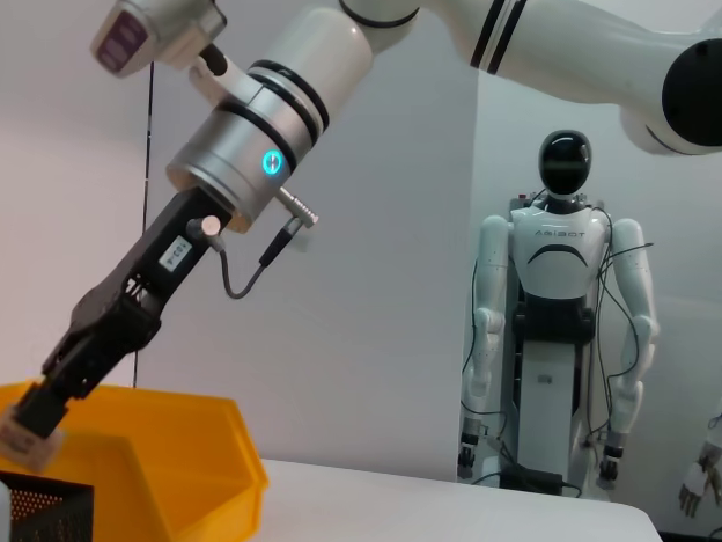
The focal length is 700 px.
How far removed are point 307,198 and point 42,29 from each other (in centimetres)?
32.1

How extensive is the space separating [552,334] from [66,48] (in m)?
1.892

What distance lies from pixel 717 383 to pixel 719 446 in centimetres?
38.9

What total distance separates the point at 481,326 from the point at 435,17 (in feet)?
4.999

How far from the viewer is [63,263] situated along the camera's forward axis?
28.73 inches

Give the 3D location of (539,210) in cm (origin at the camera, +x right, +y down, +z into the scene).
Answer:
(56.2, -19.1, 223.2)

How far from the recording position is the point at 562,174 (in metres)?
2.082

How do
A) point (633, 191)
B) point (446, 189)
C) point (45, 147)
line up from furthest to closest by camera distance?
point (633, 191)
point (446, 189)
point (45, 147)

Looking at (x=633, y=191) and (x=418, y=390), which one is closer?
(x=418, y=390)

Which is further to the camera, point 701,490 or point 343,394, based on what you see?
point 701,490

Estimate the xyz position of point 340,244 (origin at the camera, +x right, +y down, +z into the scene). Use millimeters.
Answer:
(-24, -31, 825)

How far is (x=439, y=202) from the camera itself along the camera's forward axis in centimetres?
80.8

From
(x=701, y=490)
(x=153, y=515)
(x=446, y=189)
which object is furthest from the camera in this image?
(x=701, y=490)

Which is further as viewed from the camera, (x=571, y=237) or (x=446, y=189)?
(x=571, y=237)

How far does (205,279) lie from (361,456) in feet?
0.923

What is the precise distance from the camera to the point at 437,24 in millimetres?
803

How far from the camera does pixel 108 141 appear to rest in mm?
786

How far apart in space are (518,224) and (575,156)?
290 millimetres

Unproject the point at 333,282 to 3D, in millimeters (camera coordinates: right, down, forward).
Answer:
(-32, 13, 826)

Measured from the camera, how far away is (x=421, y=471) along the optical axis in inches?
32.04

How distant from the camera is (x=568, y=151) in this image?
2.059m

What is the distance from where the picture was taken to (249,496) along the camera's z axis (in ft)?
1.707

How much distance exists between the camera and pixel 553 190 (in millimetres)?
2136
